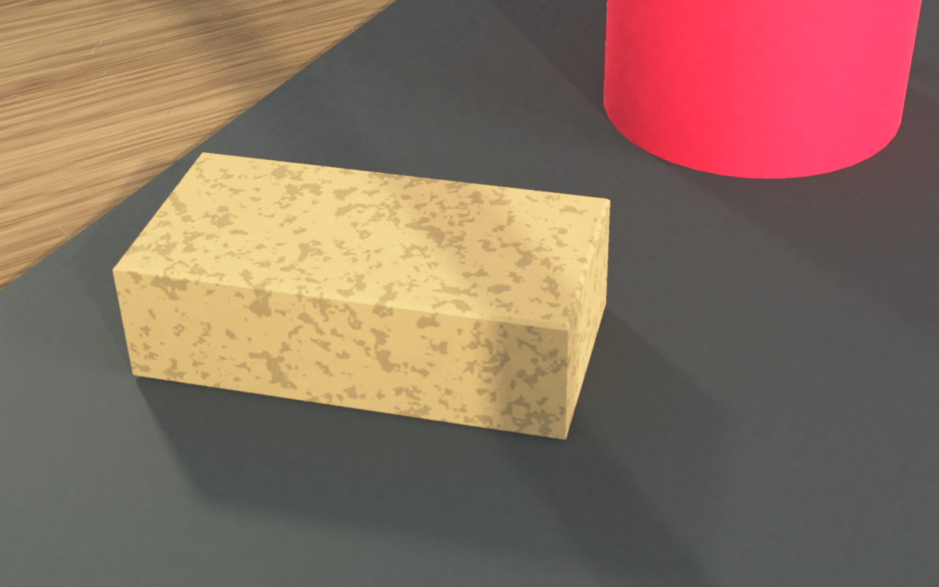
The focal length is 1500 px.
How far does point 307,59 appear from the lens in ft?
1.448

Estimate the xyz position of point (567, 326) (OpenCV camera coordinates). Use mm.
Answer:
(18, 6, 279)

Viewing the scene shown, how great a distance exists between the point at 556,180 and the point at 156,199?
99mm

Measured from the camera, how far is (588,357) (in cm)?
31.3

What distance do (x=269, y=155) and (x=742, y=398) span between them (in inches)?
5.76

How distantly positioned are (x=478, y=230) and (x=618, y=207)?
0.068 metres

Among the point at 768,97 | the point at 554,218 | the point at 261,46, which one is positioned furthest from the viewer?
the point at 261,46

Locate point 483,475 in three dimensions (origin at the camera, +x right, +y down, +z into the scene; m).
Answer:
(0.003, 0.035, 0.287)

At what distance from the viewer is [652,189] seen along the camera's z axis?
369 millimetres

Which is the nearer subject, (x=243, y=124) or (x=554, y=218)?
(x=554, y=218)

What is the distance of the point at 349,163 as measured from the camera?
0.382 metres

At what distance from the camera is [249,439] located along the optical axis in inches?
11.70

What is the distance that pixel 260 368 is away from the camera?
303 millimetres

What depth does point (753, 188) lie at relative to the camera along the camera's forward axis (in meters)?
0.369

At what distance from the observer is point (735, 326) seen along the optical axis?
324mm

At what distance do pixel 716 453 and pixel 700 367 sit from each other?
0.026 meters

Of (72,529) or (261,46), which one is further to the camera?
(261,46)

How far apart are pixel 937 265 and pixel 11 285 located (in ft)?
0.693

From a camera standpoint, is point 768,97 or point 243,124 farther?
point 243,124

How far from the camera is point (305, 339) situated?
0.295 m

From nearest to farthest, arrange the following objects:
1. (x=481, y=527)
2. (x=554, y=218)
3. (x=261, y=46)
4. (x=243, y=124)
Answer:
(x=481, y=527), (x=554, y=218), (x=243, y=124), (x=261, y=46)

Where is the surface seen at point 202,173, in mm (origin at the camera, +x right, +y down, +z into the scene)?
(-58, -26, 325)

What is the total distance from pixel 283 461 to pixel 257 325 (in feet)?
0.090
